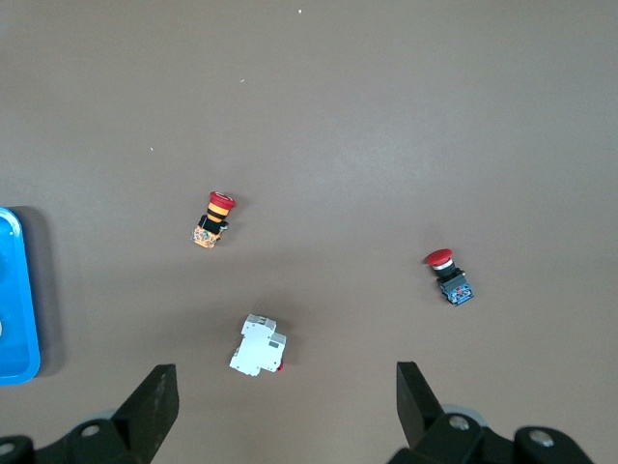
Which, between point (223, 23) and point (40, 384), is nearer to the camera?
point (223, 23)

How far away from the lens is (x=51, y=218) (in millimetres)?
558

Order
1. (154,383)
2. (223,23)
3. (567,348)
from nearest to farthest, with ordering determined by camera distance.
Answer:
(154,383) < (223,23) < (567,348)

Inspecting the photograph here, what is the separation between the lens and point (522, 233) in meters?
0.55

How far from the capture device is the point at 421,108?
0.54 metres

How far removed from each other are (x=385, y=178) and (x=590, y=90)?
0.32 metres

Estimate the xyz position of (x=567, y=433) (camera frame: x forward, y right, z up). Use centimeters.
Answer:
(57.9, 40.1, -31.3)

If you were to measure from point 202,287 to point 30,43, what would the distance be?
1.417ft

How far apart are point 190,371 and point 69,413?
0.21 meters

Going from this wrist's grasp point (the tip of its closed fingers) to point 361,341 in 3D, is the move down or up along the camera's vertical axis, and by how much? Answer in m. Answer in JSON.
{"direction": "down", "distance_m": 0.106}

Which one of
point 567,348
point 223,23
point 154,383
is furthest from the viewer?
point 567,348

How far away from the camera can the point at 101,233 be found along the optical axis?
56.0cm

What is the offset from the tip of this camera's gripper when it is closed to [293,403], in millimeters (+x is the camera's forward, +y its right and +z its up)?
(417, -17, -205)

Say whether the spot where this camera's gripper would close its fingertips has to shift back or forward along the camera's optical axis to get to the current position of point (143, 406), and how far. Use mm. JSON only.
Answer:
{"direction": "back", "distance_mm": 45}

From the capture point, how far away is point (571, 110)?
53.7 centimetres

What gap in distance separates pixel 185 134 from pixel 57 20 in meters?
0.24

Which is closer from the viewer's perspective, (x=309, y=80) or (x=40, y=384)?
(x=309, y=80)

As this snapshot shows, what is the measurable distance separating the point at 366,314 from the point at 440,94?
342 mm

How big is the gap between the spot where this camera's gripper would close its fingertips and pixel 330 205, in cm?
40.5

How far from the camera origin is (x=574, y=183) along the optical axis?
546mm

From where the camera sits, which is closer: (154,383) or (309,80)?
(154,383)

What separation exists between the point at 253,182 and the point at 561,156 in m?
0.45

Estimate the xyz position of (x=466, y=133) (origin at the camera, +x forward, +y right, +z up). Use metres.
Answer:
(0.542, 0.227, 0.145)

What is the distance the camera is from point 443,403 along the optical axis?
0.58 metres

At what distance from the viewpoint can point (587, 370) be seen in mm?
570

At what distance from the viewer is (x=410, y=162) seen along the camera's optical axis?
1.793 ft

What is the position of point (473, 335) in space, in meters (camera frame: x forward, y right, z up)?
(0.569, 0.249, -0.156)
